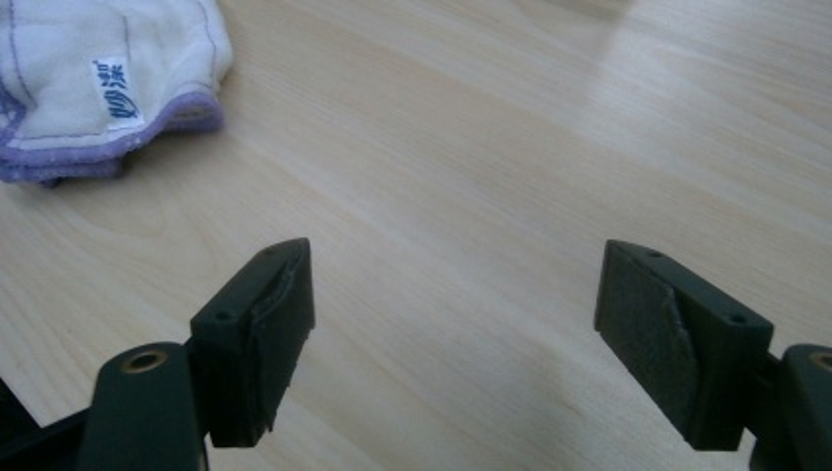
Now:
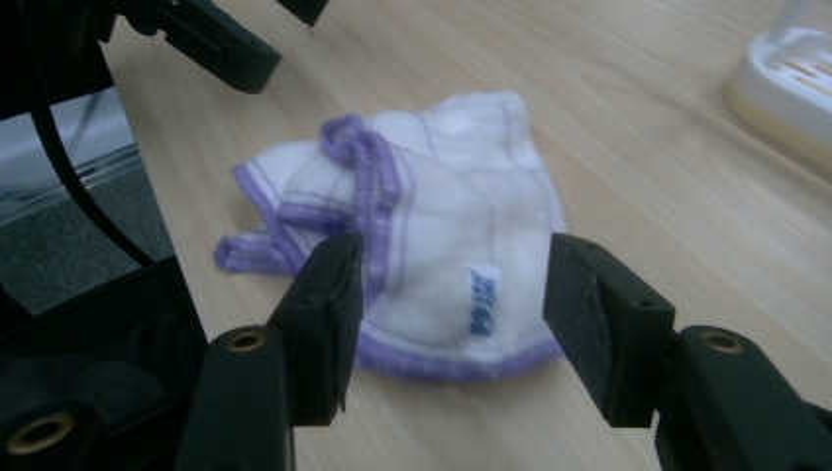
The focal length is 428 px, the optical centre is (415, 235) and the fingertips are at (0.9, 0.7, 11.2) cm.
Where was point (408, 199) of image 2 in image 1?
[9, 11]
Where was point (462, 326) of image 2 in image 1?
[102, 112]
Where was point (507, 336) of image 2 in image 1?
[155, 114]
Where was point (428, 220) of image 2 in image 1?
[38, 27]
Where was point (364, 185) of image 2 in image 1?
out of view
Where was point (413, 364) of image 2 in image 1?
[61, 153]
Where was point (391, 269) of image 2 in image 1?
[6, 74]
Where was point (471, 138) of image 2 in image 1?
out of view
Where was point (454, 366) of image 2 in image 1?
[104, 146]
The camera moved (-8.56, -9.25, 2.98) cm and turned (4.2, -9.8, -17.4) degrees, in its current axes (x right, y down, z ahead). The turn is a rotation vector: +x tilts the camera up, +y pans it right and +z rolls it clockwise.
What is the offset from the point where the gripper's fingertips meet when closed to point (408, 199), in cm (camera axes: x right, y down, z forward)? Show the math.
Same point in image 1: (9, 11)
Lens distortion: small
Corrected for the turn = (9, 11) rotated by (-4.2, 9.8, 17.4) degrees = (205, -11)
Parallax in y = -11 - 199 = -210 px
Pixels from centre = -11 - 235 = -246 px
Depth = (focal length * move down - pixels from centre * move ahead) / parallax = (428 * (-9.25) - (-246) * 2.98) / (-210) = (-3959 - (-733.08)) / (-210) = -3225.92 / (-210) = 15.4 cm
Right of the camera = (x - centre x) * depth / focal length = (408 - 415) * 15.4 / 428 = -0.3 cm
Down from the camera = (y - centre y) * depth / focal length = (199 - 235) * 15.4 / 428 = -1.3 cm
From the fingertips = (right, down, depth) - fingertips = (-0.3, -1.3, 15.4) - (0.9, 0.7, 11.2) = (-1.2, -2.0, 4.2) cm
Between the fingers? no
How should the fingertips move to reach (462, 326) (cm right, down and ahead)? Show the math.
Same point in image 1: (102, 112)
Lens distortion: small
Corrected for the turn = (102, 112) rotated by (-4.2, 9.8, 17.4) degrees = (246, 87)
Parallax in y = 87 - 326 = -239 px
Pixels from centre = 87 - 235 = -148 px
Depth = (focal length * move down - pixels from centre * move ahead) / parallax = (428 * (-9.25) - (-148) * 2.98) / (-239) = (-3959 - (-441.04)) / (-239) = -3517.96 / (-239) = 14.7 cm
Right of the camera = (x - centre x) * depth / focal length = (462 - 415) * 14.7 / 428 = 1.6 cm
Down from the camera = (y - centre y) * depth / focal length = (326 - 235) * 14.7 / 428 = 3.1 cm
From the fingertips = (right, down, depth) - fingertips = (1.6, 3.1, 14.7) - (0.9, 0.7, 11.2) = (0.7, 2.4, 3.5) cm
Between the fingers? no
